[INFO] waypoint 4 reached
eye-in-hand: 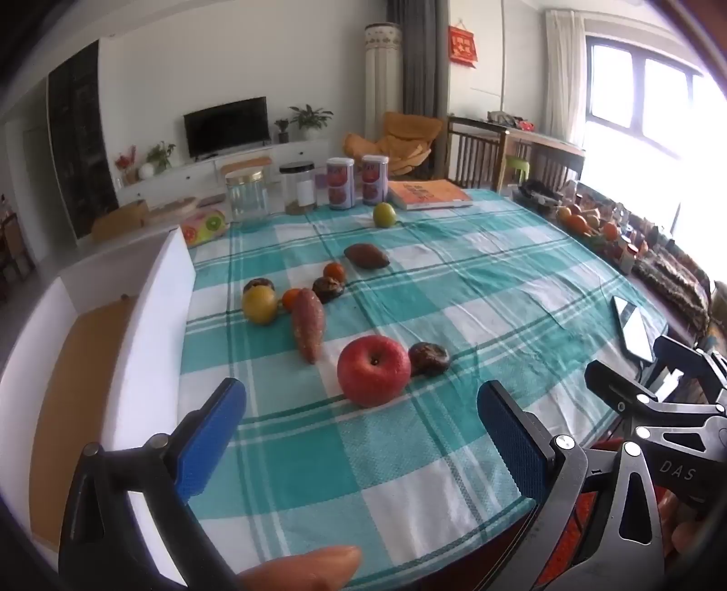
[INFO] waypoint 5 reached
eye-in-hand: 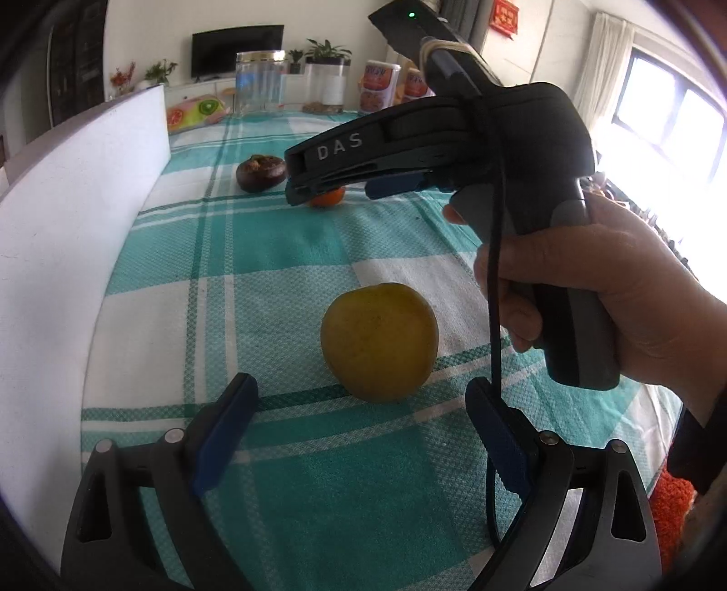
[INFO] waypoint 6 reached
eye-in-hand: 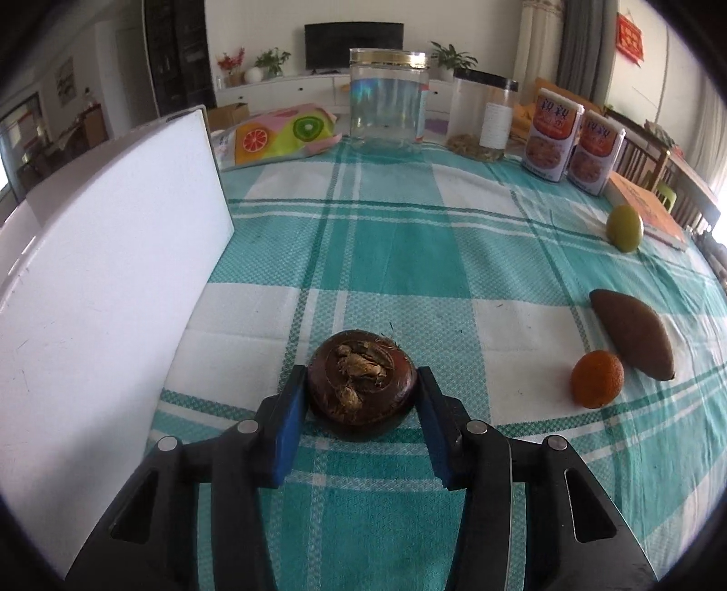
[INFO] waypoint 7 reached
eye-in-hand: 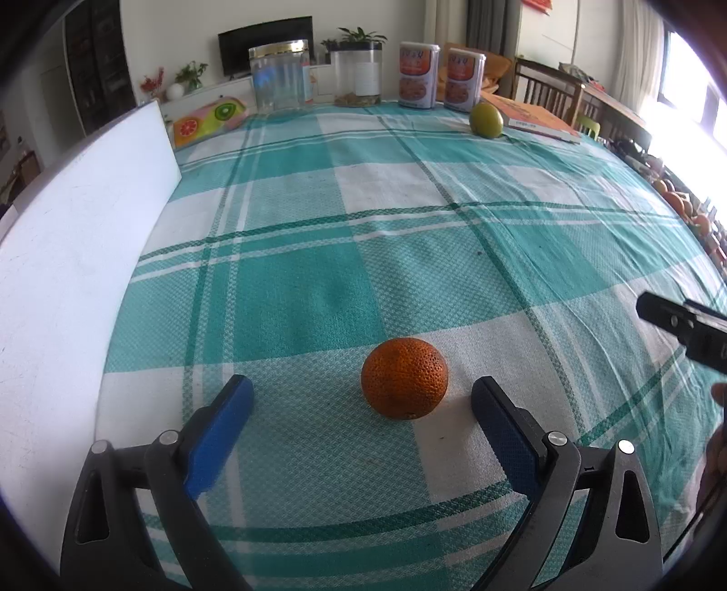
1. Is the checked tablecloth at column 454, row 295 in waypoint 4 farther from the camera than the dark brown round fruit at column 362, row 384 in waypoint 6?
yes
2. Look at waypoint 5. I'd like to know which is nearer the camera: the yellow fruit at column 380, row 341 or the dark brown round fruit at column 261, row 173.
the yellow fruit
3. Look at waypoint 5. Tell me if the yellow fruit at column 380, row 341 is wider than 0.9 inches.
yes
